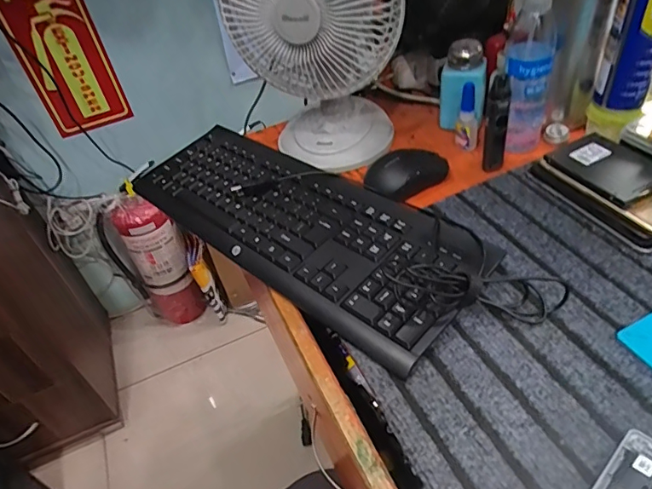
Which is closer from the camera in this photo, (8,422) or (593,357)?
(593,357)

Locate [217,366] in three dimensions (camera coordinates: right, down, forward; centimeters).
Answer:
(-30.5, 34.5, 136.9)

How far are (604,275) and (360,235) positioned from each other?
8.59 inches

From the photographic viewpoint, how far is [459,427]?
0.347 metres

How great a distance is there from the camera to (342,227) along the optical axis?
48.6cm

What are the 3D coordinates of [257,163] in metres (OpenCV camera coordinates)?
(-0.083, -0.099, 0.593)

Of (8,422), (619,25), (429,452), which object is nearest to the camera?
(429,452)

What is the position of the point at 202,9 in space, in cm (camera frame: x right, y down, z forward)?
(-28.0, -53.2, 110.0)

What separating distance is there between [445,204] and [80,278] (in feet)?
4.164

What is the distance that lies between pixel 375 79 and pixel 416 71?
0.059 meters

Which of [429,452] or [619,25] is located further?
[619,25]

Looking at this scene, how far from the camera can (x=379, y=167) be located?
533 millimetres

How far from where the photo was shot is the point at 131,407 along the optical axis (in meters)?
1.290

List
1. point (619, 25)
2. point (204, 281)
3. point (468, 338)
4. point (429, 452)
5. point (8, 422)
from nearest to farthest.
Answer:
point (429, 452) < point (468, 338) < point (619, 25) < point (8, 422) < point (204, 281)

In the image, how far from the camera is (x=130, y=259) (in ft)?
4.430

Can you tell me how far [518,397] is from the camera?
1.168 feet

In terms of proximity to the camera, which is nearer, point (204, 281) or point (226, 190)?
point (226, 190)

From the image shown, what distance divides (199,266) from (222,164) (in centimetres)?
77.3

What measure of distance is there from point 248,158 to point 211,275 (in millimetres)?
800

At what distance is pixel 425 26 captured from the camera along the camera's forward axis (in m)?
0.594

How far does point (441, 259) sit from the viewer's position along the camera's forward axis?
431 mm

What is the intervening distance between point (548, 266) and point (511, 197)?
9.7 cm

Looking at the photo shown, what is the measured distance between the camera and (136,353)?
142.4 centimetres
